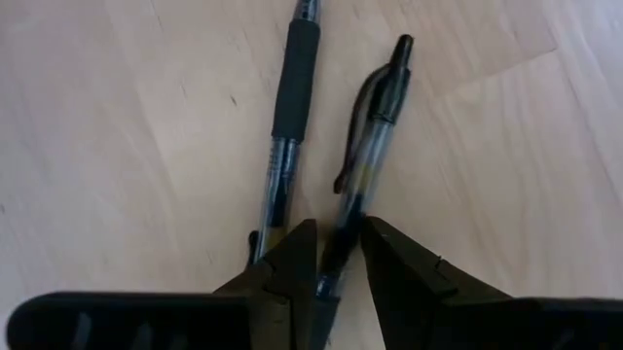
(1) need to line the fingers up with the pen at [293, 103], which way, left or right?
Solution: left
